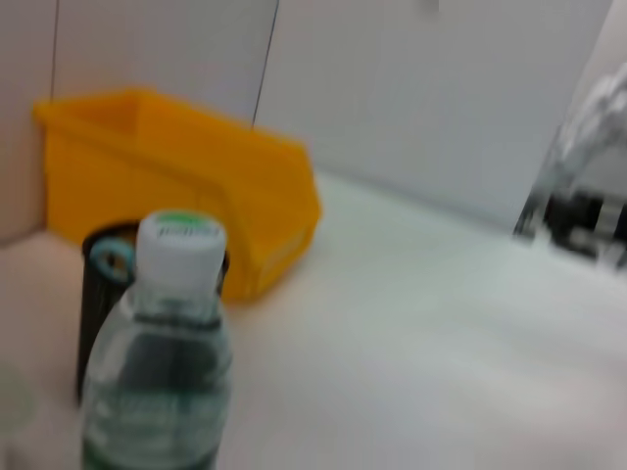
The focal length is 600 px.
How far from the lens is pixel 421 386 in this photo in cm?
44.0

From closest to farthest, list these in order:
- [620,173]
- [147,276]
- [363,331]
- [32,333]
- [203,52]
[147,276] < [32,333] < [363,331] < [203,52] < [620,173]

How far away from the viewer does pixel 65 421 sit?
13.59 inches

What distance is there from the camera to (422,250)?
2.120ft

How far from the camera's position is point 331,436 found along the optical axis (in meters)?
0.38

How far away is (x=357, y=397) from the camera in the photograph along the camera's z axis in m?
0.41

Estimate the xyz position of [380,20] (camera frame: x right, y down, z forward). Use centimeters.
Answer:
(9.5, -28.1, 77.5)

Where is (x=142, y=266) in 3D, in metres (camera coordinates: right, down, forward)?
(-0.059, 0.010, 0.213)

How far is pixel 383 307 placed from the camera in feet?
1.72

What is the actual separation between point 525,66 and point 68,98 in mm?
529

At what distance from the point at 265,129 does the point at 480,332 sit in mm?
492

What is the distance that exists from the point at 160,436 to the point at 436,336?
0.31 meters

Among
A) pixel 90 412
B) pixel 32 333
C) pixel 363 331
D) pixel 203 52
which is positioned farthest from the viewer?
pixel 203 52

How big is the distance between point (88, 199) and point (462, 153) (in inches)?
19.69

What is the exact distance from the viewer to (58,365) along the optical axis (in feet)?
1.25

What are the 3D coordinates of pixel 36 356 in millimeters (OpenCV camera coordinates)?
(-173, 76, 386)

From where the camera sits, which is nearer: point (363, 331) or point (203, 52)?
point (363, 331)

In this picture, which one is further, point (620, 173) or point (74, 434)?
point (620, 173)

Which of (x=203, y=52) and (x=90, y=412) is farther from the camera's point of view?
(x=203, y=52)

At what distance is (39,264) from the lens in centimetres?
47.5

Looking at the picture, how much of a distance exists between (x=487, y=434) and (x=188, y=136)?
379 mm

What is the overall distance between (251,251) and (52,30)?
0.761ft

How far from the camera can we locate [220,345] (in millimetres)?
234
